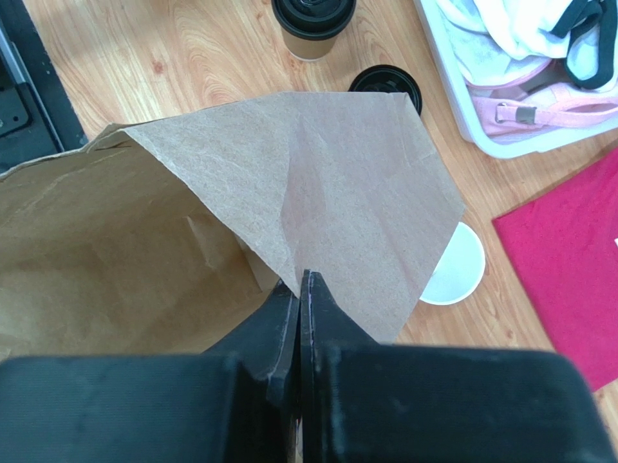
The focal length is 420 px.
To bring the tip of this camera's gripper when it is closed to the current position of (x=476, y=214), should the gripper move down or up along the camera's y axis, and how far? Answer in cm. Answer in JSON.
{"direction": "up", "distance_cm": 3.8}

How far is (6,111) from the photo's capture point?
488mm

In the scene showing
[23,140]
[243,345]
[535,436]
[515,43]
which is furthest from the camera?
[23,140]

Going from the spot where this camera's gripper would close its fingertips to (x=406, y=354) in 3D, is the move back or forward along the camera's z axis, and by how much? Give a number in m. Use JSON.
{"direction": "back", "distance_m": 0.115}

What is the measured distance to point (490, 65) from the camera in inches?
18.60

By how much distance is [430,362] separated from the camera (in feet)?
0.111

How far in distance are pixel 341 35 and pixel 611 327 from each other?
49.6 cm

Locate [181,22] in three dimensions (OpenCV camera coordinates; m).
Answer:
(-0.161, -0.263, 0.514)

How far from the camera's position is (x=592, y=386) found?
20.20 inches

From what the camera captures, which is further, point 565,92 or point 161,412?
point 565,92

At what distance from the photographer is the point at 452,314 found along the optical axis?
52.5cm

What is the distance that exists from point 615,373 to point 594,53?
15.20 inches

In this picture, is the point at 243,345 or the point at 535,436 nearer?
the point at 535,436

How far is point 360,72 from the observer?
525mm

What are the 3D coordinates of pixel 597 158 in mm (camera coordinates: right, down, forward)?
(374, -95, 540)

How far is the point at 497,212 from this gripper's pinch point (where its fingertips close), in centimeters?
45.5

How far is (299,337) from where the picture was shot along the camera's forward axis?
8.8 centimetres

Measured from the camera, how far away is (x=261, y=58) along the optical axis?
0.519 metres

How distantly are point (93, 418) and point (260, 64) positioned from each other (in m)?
0.538

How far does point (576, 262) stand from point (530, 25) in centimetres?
28.6

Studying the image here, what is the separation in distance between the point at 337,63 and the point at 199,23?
0.589ft

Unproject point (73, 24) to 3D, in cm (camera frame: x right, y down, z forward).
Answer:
(-29.4, -25.8, 50.5)

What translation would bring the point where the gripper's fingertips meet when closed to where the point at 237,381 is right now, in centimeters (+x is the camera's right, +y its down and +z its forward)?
(-0.3, -0.3, -11.2)

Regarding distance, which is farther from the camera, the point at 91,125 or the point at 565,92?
the point at 91,125

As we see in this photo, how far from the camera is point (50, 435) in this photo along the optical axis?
0.099ft

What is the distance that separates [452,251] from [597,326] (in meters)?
0.254

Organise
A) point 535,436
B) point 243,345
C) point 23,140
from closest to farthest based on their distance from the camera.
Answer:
point 535,436 < point 243,345 < point 23,140
